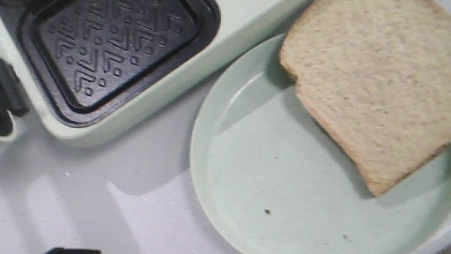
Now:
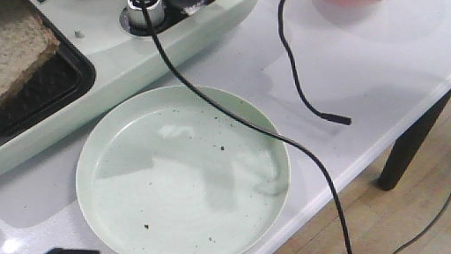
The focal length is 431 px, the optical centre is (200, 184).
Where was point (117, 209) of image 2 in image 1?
[235, 186]
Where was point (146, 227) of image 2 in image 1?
[267, 212]
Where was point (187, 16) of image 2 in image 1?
out of view
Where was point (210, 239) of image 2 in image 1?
[346, 237]
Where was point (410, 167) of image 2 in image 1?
out of view
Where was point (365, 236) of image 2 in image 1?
out of view
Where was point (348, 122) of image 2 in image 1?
out of view
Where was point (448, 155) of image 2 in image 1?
out of view
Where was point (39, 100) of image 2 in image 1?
[152, 53]
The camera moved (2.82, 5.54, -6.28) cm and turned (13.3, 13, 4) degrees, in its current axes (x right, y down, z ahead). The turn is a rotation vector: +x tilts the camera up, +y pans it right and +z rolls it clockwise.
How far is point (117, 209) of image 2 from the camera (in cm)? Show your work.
Same point in image 1: (235, 186)
Lens distortion: small
Corrected for the turn = (235, 186) rotated by (-13.3, -13, -4) degrees = (140, 290)
Shift in y = 290 - 209 = 81 px
Pixels from centre = 290 - 184 = 106 px
Depth = (focal length * move down - pixels from centre * move ahead) / shift = (431 * 5.54 - 106 * (-6.28)) / 81 = (2387.74 - (-665.68)) / 81 = 3053.42 / 81 = 37.7 cm
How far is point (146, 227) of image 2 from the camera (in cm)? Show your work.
Same point in image 1: (267, 212)
Lens distortion: small
Corrected for the turn = (267, 212) rotated by (-13.3, -13, -4) degrees = (174, 314)
Shift in y = 314 - 227 = 87 px
Pixels from centre = 314 - 184 = 130 px
Depth = (focal length * move down - pixels from centre * move ahead) / shift = (431 * 5.54 - 130 * (-6.28)) / 87 = (2387.74 - (-816.4)) / 87 = 3204.14 / 87 = 36.8 cm
